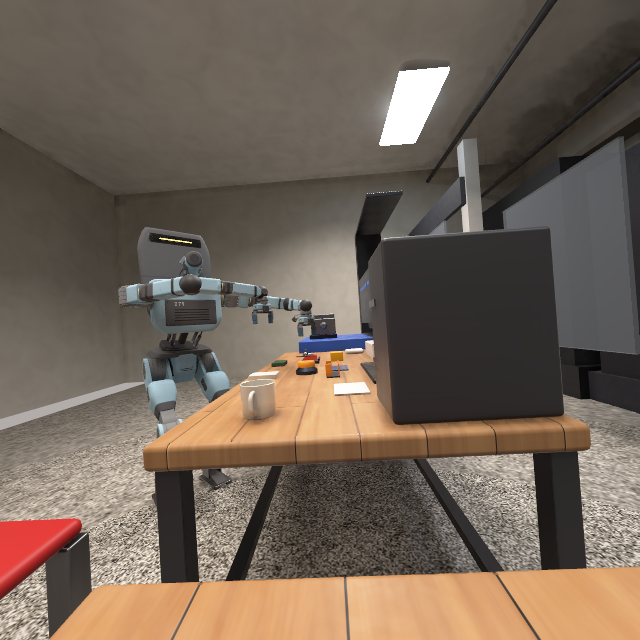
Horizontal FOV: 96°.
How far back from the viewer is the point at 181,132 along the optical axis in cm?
445.0

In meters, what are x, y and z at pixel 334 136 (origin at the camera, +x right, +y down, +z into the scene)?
(0.241, -3.056, 4.785)

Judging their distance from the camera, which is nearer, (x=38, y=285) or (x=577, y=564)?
(x=577, y=564)

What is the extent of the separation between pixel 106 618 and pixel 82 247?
6864mm

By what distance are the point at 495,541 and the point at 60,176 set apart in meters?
7.377

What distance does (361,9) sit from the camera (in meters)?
2.862

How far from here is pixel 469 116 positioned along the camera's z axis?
416.1 centimetres

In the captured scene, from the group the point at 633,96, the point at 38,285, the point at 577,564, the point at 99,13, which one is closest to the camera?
the point at 577,564

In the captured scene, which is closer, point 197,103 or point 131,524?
point 131,524

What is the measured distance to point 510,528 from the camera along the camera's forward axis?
52.34 inches

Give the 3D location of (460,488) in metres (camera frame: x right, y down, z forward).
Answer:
(0.812, 0.974, 1.660)

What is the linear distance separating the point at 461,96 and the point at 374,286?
16.045 ft

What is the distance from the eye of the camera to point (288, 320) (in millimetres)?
6122

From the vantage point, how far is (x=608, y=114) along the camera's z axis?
3844mm

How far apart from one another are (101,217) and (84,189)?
0.553 meters

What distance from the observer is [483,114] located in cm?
449.0

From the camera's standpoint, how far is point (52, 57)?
123.69 inches

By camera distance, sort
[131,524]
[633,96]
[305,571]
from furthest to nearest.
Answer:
[633,96] → [131,524] → [305,571]

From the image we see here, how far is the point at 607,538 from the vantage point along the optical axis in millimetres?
1236

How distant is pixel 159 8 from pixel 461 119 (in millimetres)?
4209

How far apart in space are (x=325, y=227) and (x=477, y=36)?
354.4 cm

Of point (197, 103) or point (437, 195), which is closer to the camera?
point (197, 103)

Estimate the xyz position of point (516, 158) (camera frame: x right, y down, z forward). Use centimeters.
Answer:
(400.1, -328.8, 585.0)
